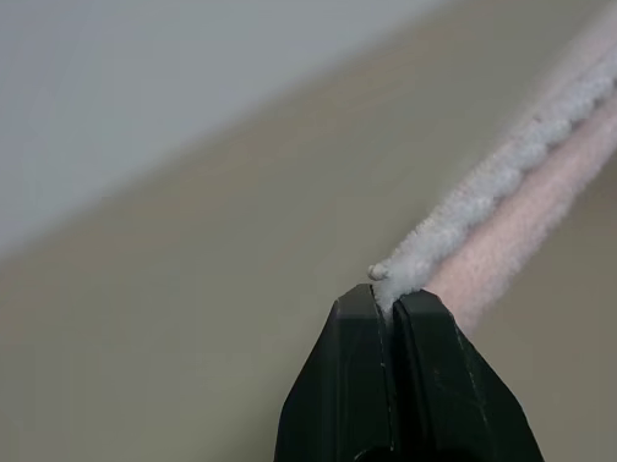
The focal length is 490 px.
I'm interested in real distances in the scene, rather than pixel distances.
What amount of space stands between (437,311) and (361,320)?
0.013 metres

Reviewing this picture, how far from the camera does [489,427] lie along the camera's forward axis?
0.058m

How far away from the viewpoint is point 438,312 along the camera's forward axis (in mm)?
76

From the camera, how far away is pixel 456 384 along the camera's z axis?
63 millimetres

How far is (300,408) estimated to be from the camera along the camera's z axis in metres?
0.064

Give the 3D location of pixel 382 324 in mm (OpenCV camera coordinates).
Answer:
(12, 15, 77)

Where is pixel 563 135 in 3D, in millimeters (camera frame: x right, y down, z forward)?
(59, -22, 110)

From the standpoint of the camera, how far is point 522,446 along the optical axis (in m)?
0.057

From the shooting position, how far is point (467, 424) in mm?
58

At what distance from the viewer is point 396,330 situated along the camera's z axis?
0.079 metres

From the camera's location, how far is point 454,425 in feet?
0.190

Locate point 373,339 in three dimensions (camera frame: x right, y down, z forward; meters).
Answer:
(0.010, 0.016, 0.072)

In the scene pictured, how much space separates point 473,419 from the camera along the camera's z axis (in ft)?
0.193

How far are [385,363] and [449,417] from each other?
1.2cm
